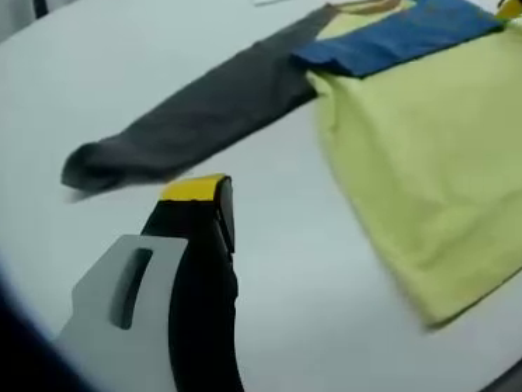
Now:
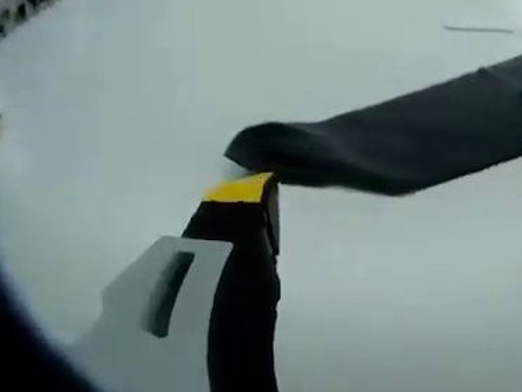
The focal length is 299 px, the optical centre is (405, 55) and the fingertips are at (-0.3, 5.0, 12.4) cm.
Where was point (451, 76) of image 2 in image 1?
[228, 57]
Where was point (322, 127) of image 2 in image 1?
[120, 136]
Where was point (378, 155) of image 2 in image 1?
[158, 148]
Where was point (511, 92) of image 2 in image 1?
[278, 57]
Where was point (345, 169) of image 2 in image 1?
[135, 168]
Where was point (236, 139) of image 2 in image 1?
[65, 166]
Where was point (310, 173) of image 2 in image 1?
[112, 179]
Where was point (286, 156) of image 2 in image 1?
[97, 170]
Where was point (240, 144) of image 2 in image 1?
[69, 169]
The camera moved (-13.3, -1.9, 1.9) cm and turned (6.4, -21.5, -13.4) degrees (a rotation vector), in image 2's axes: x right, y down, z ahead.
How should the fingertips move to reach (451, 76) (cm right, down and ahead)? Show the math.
In image 1: (228, 57)
Lens distortion: too large to triangulate
Depth: about 37.4 cm
Right of the camera = (x - centre x) * depth / focal length = (451 - 405) * 37.4 / 299 = 5.8 cm
Down from the camera = (y - centre y) * depth / focal length = (76 - 55) * 37.4 / 299 = 2.6 cm
Offset = (right, down, depth) - fingertips = (5.8, 2.6, 37.4) - (-0.3, 5.0, 12.4) = (6.1, -2.4, 25.0) cm
Between the fingers? no
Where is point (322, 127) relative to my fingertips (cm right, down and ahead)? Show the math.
In image 1: (120, 136)
Lens distortion: too large to triangulate
Depth: about 26.1 cm
Right of the camera: about -7.7 cm
Down from the camera: about 6.6 cm
Offset = (right, down, depth) - fingertips = (-7.7, 6.6, 26.1) - (-0.3, 5.0, 12.4) = (-7.4, 1.6, 13.7) cm
Between the fingers? no
